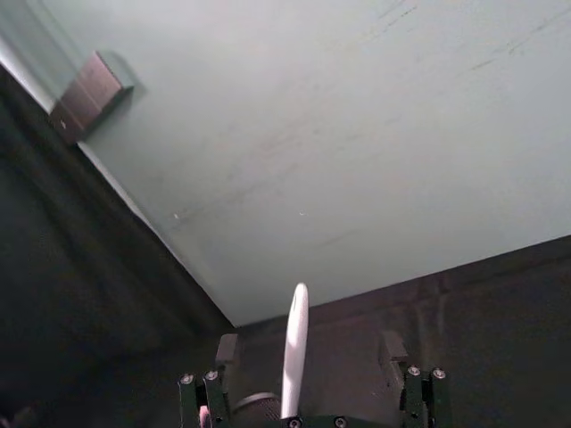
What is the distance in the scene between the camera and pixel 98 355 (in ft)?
2.91

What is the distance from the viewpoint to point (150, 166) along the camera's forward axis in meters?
0.88

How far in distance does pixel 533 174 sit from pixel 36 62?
1092 mm

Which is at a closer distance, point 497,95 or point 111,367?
point 497,95

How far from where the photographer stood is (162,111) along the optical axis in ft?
2.58

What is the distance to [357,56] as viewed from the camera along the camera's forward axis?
1.987 feet

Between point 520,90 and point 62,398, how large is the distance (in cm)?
109.9

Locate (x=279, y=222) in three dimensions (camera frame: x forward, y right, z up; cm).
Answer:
(82.9, -1.3, -1.9)

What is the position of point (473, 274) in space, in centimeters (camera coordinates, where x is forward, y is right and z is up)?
(36.9, 19.9, -6.3)

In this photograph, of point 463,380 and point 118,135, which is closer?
point 463,380

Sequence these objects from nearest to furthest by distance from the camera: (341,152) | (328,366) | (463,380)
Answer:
(463,380)
(328,366)
(341,152)

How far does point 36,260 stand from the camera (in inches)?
32.78

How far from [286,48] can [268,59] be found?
0.04 meters

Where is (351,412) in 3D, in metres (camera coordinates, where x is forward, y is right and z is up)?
(0.327, 0.062, -0.186)

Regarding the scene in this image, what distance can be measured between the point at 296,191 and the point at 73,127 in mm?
570

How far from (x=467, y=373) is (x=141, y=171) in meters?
0.84

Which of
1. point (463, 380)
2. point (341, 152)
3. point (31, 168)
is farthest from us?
point (31, 168)

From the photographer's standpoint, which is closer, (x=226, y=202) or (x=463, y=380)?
(x=463, y=380)

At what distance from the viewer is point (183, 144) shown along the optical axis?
812 mm

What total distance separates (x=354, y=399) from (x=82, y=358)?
2.611 ft

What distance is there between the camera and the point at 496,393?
0.27m

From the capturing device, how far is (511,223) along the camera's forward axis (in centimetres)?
65.5

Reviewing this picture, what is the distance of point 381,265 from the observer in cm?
79.3
